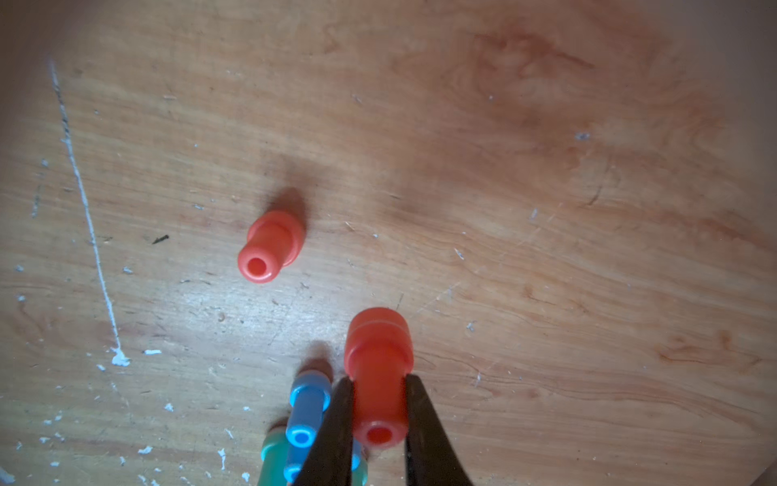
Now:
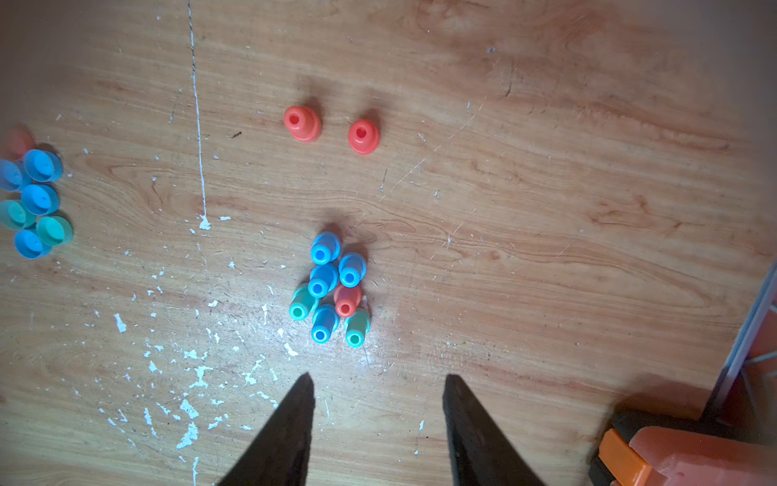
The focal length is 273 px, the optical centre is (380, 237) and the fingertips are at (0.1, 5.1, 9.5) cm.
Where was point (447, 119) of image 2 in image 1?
[500, 231]
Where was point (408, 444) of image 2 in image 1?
out of view
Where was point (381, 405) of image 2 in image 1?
out of view
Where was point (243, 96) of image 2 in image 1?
[167, 180]
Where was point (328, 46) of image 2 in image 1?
[319, 108]
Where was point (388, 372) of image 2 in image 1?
out of view
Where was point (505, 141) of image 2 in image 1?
[576, 264]
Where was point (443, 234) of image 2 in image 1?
[472, 371]
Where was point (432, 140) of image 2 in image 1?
[473, 258]
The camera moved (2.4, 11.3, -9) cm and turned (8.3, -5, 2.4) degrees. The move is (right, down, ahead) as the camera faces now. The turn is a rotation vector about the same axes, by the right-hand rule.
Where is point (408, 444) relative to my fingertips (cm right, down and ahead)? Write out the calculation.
Match in image 1: out of view, so can't triangulate
Depth by eye ≈ 30.4 cm
Right of the camera ≈ 3.2 cm
Down from the camera ≈ 21.6 cm
From the fingertips = (right, down, depth) - fingertips = (3.2, 21.6, 30.4) - (0.1, 5.1, 9.5) = (3.1, 16.5, 20.9) cm
Between the fingers? no
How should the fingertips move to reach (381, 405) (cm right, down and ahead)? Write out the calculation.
Match in image 1: out of view, so can't triangulate
Depth by eye ≈ 29.5 cm
Right of the camera ≈ 0.1 cm
Down from the camera ≈ 17.0 cm
From the fingertips = (right, down, depth) - fingertips = (0.1, 17.0, 29.5) - (0.1, 5.1, 9.5) = (0.0, 11.9, 20.0) cm
Between the fingers? no
